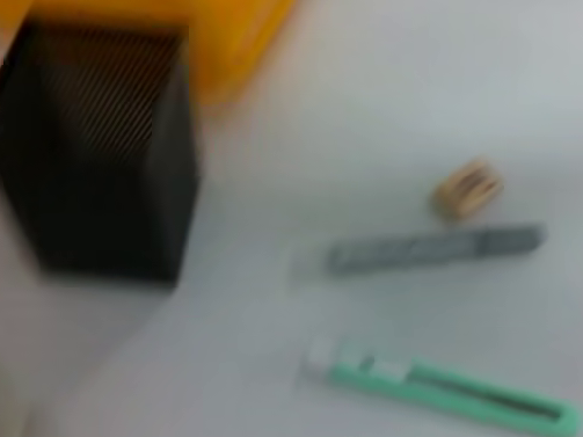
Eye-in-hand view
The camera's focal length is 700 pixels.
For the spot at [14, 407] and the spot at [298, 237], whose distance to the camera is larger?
the spot at [298, 237]

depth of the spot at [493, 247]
36.8 cm

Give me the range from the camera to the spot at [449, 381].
33.4 cm

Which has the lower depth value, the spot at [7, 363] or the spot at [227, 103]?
the spot at [7, 363]

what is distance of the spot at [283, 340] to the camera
35.1 cm

